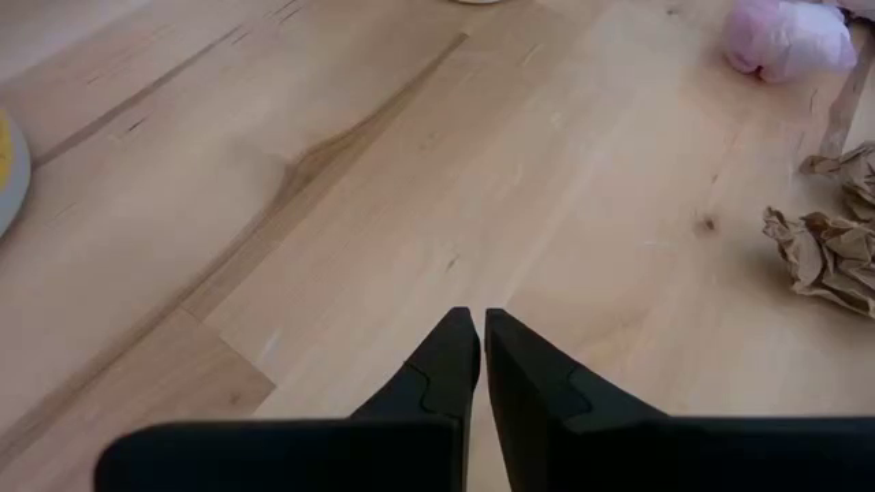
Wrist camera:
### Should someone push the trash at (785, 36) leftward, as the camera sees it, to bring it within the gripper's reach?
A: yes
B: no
A

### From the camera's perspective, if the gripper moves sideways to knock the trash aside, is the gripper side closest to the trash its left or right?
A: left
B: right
B

